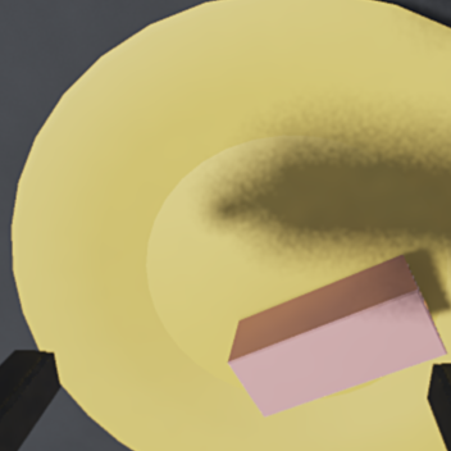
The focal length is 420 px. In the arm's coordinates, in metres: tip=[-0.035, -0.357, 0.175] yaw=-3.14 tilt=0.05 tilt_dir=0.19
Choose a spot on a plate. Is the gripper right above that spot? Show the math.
Plate: pixel (285, 204)
Where the gripper would land: (273, 233)
Gap right in the image ≈ 0.005 m
Gap up in the image ≈ 0.014 m
Image right, in the arm's axes = (cos(yaw), sin(yaw)) = (cos(-3.14), sin(-3.14)) = (-1.000, -0.002)
Image up, in the arm's axes = (-sin(yaw), cos(yaw)) = (0.002, -1.000)
Move = gap right × image right + gap up × image up = 0.005 × (-1.000, -0.002) + 0.014 × (0.002, -1.000) = (-0.005, -0.014) m
New position = tip + move = (-0.035, -0.357) + (-0.005, -0.014) = (-0.040, -0.371) m
Length of the move = √((-0.005)² + (-0.014)²) = 0.015 m
Lined up (within 0.02 m)? 0.015 < 0.02, so yes
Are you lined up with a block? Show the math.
Block: pixel (335, 338)
Where the gripper would land: (273, 233)
Gap right in the image ≈ 0.029 m
Gap up in the image ≈ -0.031 m
Image right, in the arm's axes = (cos(yaw), sin(yaw)) = (cos(-3.14), sin(-3.14)) = (-1.000, -0.002)
Image up, in the arm's axes = (-sin(yaw), cos(yaw)) = (0.002, -1.000)
Move = gap right × image right + gap up × image up = 0.029 × (-1.000, -0.002) + (-0.031) × (0.002, -1.000) = (-0.029, 0.031) m
New position = tip + move = (-0.035, -0.357) + (-0.029, 0.031) = (-0.064, -0.326) m
Length of the move = √((-0.029)² + 0.031²) = 0.042 m
Lined up (within 0.02 m)? 0.042 ≥ 0.02, so no
